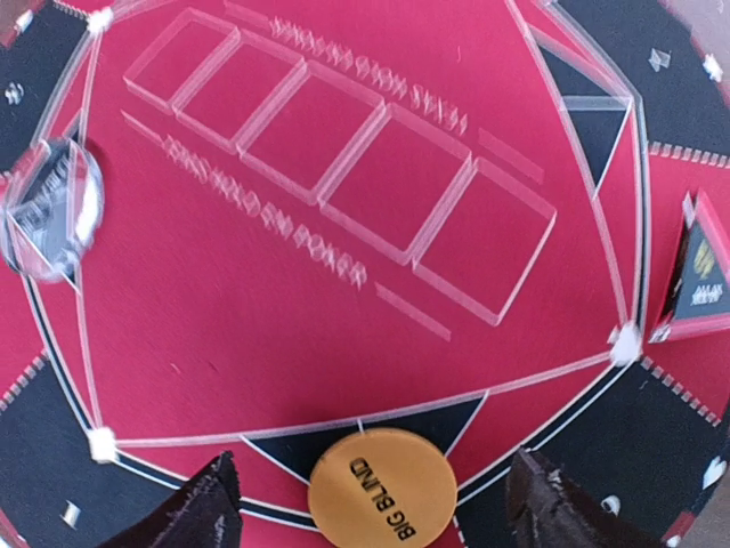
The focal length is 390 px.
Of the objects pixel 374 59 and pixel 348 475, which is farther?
pixel 374 59

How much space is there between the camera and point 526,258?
127 mm

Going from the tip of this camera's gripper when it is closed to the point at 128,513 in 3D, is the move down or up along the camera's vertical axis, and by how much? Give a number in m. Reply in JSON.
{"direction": "down", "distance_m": 0.039}

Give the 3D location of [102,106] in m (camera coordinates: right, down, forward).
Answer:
(-0.119, -0.073, 0.133)

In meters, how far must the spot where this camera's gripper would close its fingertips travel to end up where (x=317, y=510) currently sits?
0.03

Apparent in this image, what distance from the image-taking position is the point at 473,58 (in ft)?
0.45

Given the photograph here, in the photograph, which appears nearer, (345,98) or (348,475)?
(348,475)

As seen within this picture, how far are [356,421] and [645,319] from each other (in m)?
0.12

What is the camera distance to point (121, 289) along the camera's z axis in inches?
4.80

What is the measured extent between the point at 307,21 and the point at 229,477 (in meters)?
0.17

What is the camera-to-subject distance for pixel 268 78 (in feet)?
0.44

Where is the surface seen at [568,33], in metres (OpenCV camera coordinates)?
(0.094, -0.112, 0.143)

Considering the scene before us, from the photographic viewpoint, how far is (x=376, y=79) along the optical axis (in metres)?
0.14

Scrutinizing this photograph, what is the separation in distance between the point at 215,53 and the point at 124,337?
4.70 inches

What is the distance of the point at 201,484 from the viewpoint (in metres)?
0.07

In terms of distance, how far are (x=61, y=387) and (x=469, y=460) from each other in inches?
6.21

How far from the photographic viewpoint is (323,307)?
0.403 feet

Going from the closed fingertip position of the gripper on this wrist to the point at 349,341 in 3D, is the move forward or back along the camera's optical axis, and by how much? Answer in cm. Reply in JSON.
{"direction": "forward", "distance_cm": 2.9}

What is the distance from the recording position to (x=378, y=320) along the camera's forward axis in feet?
0.40

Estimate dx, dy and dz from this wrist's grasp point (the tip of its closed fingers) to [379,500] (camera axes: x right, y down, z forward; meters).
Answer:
(0.001, 0.018, 0.015)

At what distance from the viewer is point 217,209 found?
4.99 inches

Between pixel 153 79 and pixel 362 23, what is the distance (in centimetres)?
9.3

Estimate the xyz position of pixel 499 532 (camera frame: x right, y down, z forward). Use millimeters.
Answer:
(46, 94, 113)

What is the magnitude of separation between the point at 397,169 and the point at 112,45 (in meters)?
0.16
